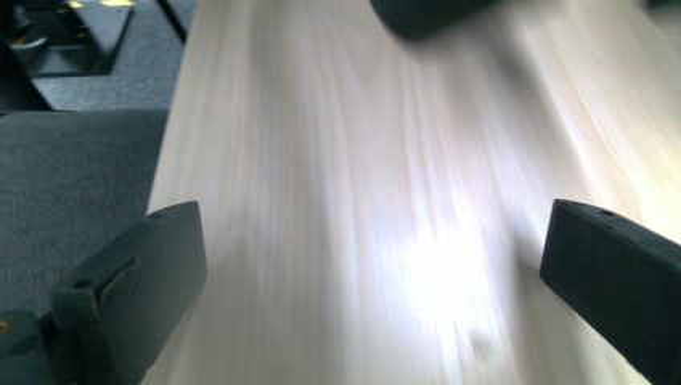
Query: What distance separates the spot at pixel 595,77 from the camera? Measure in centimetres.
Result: 12.8
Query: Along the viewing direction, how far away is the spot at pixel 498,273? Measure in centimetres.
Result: 9.5
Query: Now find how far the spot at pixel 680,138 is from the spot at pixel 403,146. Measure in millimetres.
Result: 92
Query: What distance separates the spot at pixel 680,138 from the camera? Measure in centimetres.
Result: 11.5
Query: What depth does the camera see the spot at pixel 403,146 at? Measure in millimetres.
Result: 115
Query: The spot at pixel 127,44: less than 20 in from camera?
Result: no
